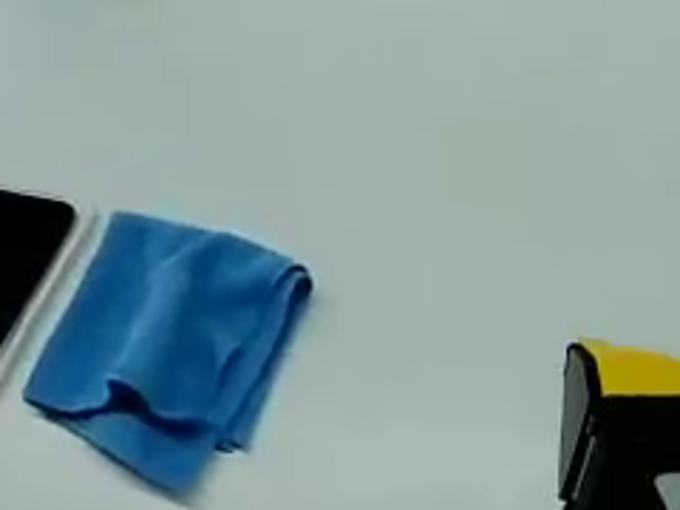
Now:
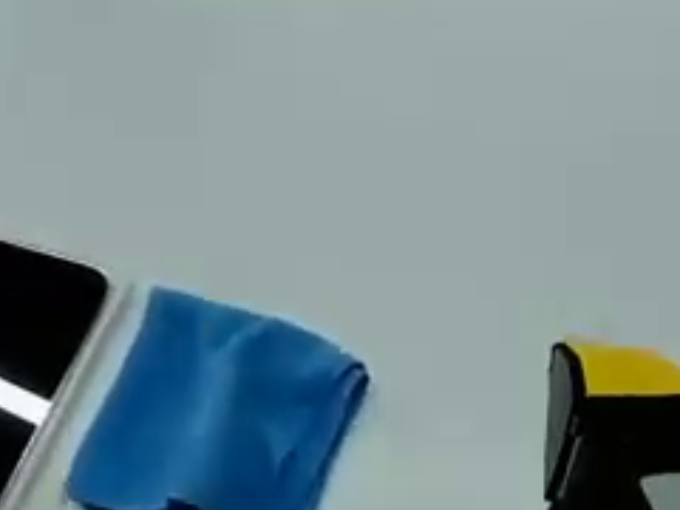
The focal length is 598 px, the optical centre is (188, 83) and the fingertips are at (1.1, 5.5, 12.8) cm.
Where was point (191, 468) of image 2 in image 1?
[138, 365]
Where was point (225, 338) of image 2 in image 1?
[174, 251]
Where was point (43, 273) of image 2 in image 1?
[18, 209]
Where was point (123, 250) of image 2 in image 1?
[91, 185]
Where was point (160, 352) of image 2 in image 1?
[115, 267]
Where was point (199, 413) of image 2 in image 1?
[148, 317]
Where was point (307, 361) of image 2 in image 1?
[251, 267]
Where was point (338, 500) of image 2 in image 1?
[284, 399]
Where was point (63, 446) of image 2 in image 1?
[26, 356]
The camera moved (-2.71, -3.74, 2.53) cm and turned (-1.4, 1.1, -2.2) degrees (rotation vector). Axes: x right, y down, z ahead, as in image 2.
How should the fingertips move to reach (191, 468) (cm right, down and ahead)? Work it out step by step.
In image 1: (138, 365)
Lens distortion: too large to triangulate
Estimated depth ≈ 17.3 cm
Right of the camera ≈ 0.1 cm
Down from the camera ≈ 13.1 cm
Offset = (right, down, depth) − fingertips = (0.1, 13.1, 17.3) − (1.1, 5.5, 12.8) = (-1.0, 7.6, 4.5) cm
Would closing now pinch that exact spot? no
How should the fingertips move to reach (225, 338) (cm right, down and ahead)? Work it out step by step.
In image 1: (174, 251)
Lens distortion: too large to triangulate
Estimated depth ≈ 22.5 cm
Right of the camera ≈ 1.5 cm
Down from the camera ≈ 10.3 cm
Offset = (right, down, depth) − fingertips = (1.5, 10.3, 22.5) − (1.1, 5.5, 12.8) = (0.4, 4.8, 9.7) cm
Would closing now pinch that exact spot? no
